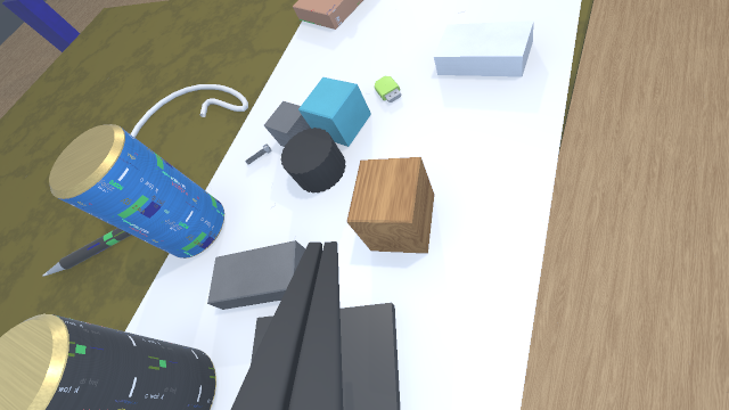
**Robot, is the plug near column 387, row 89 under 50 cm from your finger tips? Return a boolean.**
true

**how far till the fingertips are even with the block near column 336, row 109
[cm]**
21.9 cm

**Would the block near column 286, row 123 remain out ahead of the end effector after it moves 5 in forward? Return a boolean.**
true

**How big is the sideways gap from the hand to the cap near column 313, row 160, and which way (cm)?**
left: 2.6 cm

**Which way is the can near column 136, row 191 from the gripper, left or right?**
left

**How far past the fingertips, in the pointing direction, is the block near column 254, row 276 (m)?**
0.137 m

